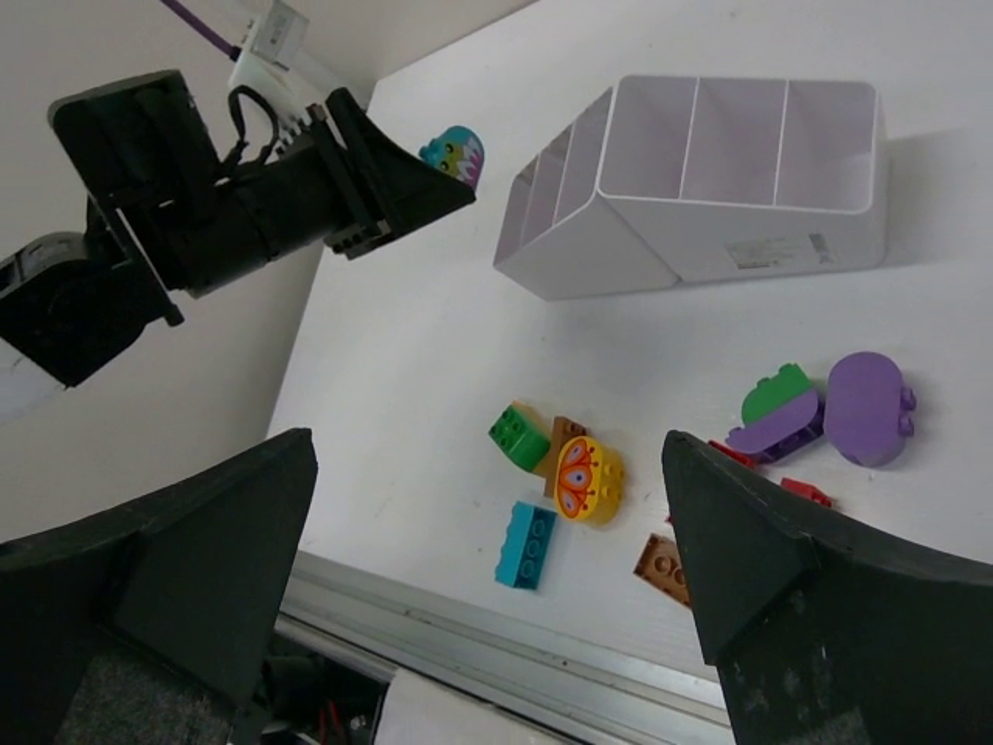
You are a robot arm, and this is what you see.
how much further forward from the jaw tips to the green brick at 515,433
19.5 centimeters
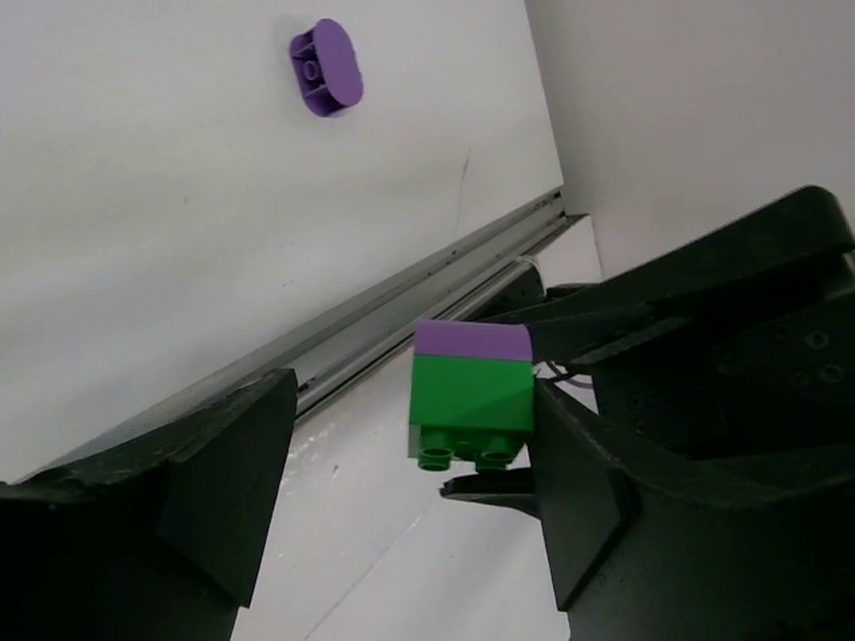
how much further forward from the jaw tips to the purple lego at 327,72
30.6 centimeters
